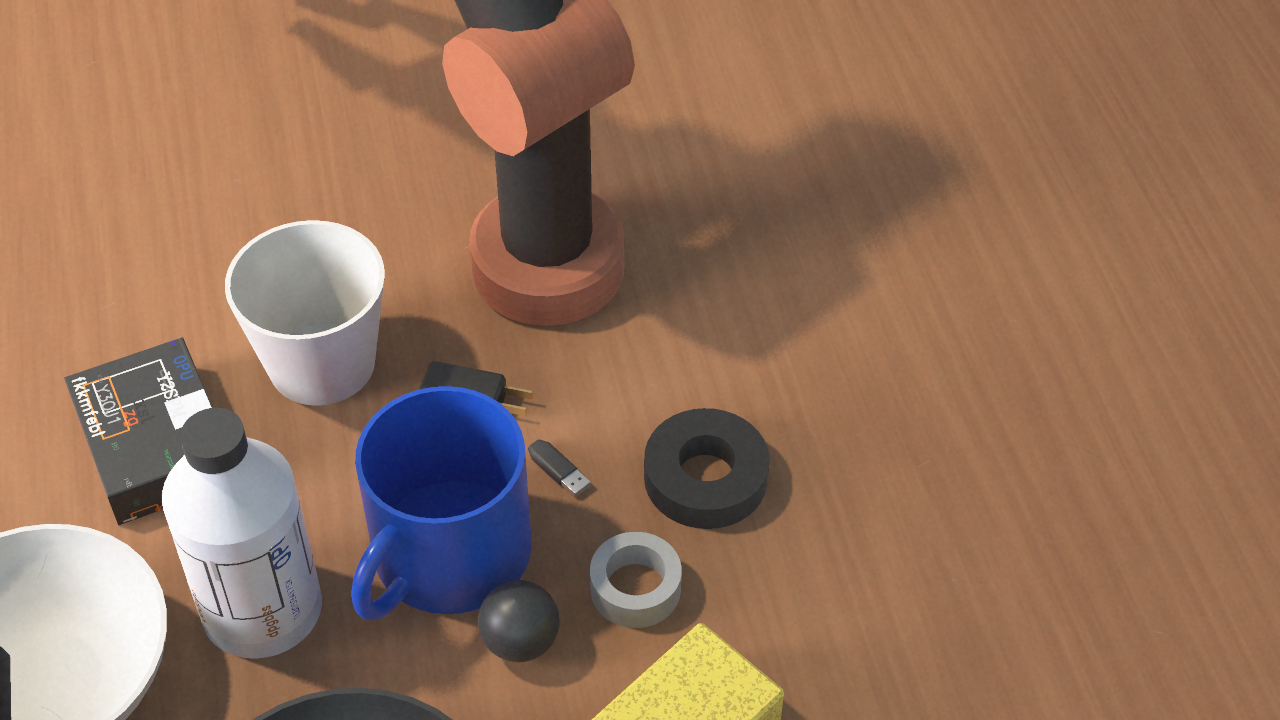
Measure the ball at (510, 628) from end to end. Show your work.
True size ≈ 4.2 cm
Edge pixels: (490, 650), (547, 592)
Size in pixels = √((547 − 490)² + (650 − 592)²) = 81 px
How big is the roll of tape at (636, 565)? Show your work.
True size ≈ 5.3 cm
Edge pixels: (636, 532), (636, 627)
Size in pixels = 627 − 532 = 95 px
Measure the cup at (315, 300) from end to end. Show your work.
True size ≈ 10.5 cm
Edge pixels: (275, 227), (363, 385)
Size in pixels = √((363 − 275)² + (385 − 227)²) = 181 px
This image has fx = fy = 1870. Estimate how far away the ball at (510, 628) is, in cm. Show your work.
Depth = focal length × true size ÷ size in pixels = 1870 × 4.2 ÷ 81 = 97.0 cm
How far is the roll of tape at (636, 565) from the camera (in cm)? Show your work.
Depth = focal length × true size ÷ size in pixels = 1870 × 5.3 ÷ 95 = 104.3 cm
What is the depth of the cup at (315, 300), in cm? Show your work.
Depth = focal length × true size ÷ size in pixels = 1870 × 10.5 ÷ 181 = 108.5 cm
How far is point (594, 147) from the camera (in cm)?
123.3
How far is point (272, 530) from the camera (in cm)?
91.5
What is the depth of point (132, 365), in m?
1.077
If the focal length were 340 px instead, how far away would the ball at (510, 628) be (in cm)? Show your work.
Depth = focal length × true size ÷ size in pixels = 340 × 4.2 ÷ 81 = 17.6 cm
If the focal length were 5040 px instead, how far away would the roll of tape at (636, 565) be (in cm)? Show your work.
Depth = focal length × true size ÷ size in pixels = 5040 × 5.3 ÷ 95 = 281.2 cm
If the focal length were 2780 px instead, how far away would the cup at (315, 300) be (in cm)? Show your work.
Depth = focal length × true size ÷ size in pixels = 2780 × 10.5 ÷ 181 = 161.3 cm
